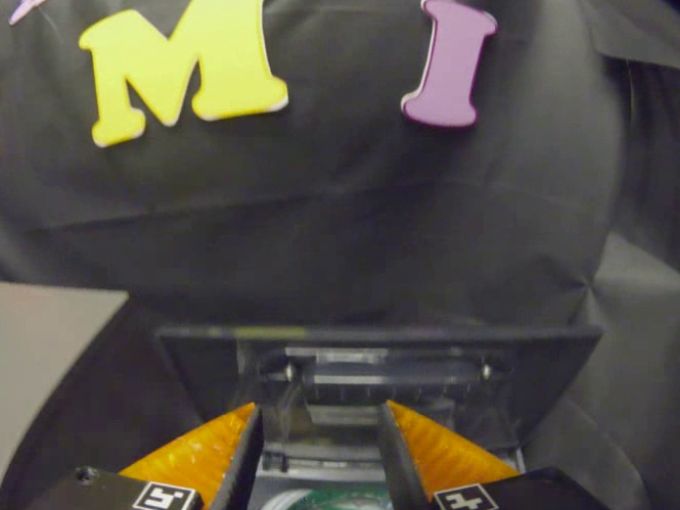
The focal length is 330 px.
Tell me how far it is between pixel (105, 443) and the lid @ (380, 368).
About 25.1 cm
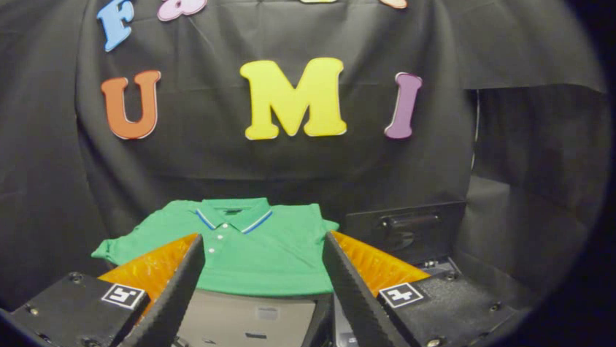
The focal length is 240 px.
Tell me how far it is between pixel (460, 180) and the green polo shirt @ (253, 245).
About 99.0 cm
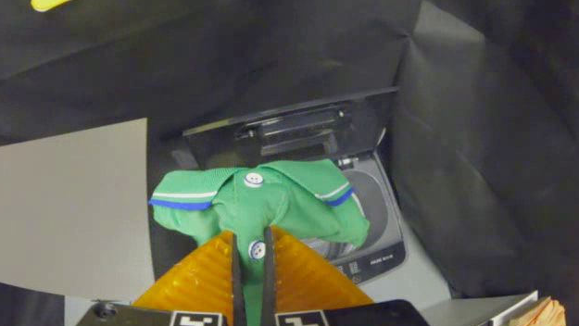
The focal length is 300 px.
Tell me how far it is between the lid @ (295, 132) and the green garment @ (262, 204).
About 33.7 cm
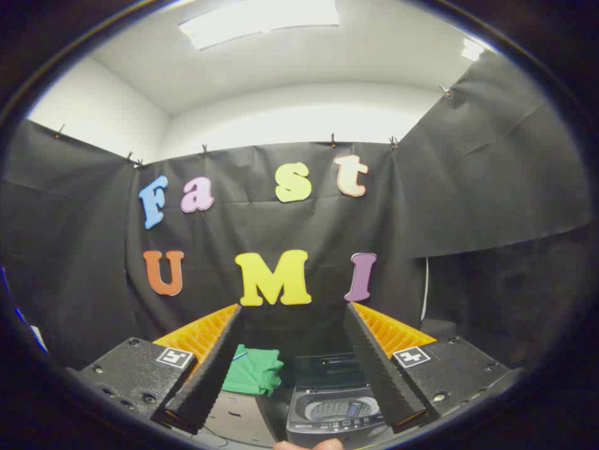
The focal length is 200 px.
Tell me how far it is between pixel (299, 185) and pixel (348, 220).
About 32.5 cm
